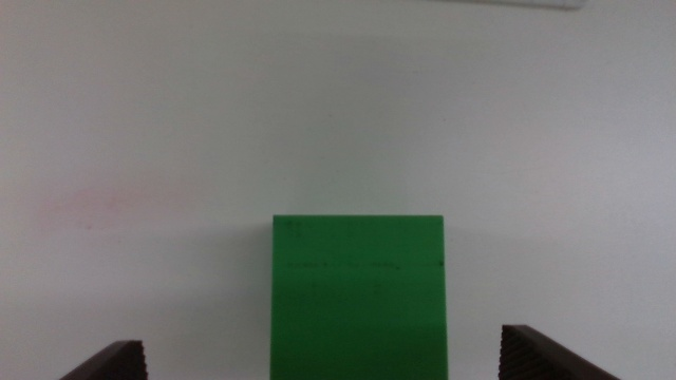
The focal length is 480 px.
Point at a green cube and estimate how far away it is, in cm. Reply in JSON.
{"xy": [360, 289], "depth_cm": 13.9}
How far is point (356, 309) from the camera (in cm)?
13.9
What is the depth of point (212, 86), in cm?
17.5
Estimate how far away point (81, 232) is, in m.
0.171
